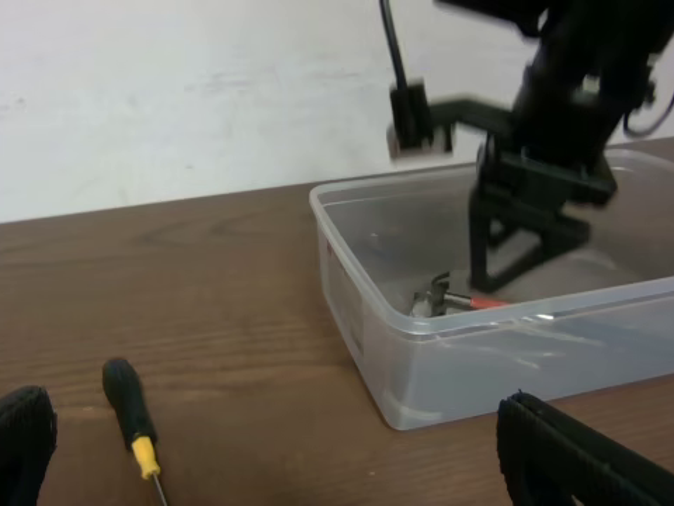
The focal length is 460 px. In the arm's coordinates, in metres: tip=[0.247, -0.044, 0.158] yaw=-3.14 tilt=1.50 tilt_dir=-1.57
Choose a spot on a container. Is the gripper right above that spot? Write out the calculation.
Container: at (612, 321)
Where the gripper would land: below the image
Gap right in the image ≈ 0.192 m
Gap up in the image ≈ 0.144 m
Image right, in the arm's axes = (cos(yaw), sin(yaw)) = (cos(-3.14), sin(-3.14)) = (-1.000, -0.002)
Image up, in the arm's axes = (-sin(yaw), cos(yaw)) = (0.002, -1.000)
Move = gap right × image right + gap up × image up = 0.192 × (-1.000, -0.002) + 0.144 × (0.002, -1.000) = (-0.192, -0.144) m
Target = tip + move = (0.247, -0.044) + (-0.192, -0.144) = (0.055, -0.188) m
Length of the move = √((-0.192)² + (-0.144)²) = 0.240 m
Lined up (within 0.02 m)? 0.240 ≥ 0.02, so no
